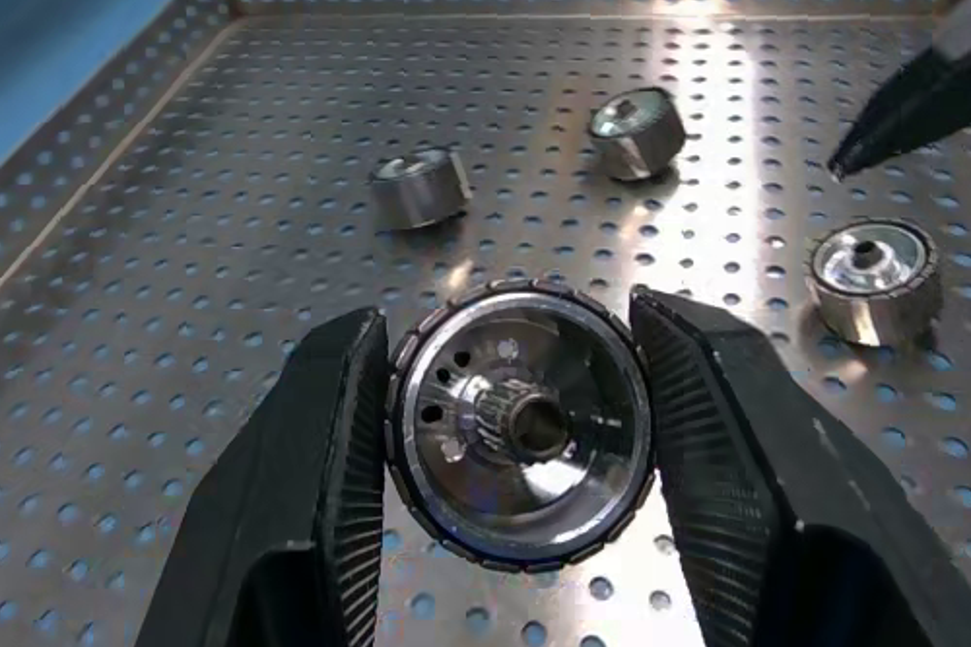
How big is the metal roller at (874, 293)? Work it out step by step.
Actual size ≈ 4.0 cm
Edges: (874, 220), (874, 344)
Size in pixels = 344 - 220 = 124 px
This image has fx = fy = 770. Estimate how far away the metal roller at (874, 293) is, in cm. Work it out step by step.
Depth = focal length × actual size / size in pixels = 770 × 4.0 / 124 = 24.8 cm
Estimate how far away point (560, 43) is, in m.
0.384
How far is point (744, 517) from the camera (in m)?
0.065
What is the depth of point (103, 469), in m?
0.247
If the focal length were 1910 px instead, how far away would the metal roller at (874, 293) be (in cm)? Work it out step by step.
Depth = focal length × actual size / size in pixels = 1910 × 4.0 / 124 = 61.6 cm
